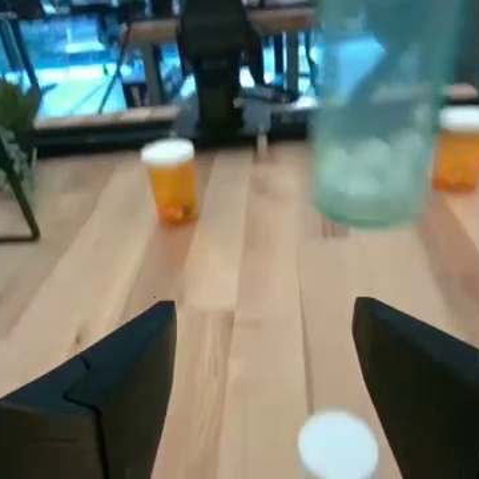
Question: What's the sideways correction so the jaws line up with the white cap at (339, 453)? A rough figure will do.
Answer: right by 3 centimeters

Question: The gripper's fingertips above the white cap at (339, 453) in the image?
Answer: yes

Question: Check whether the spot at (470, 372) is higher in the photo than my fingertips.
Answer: no

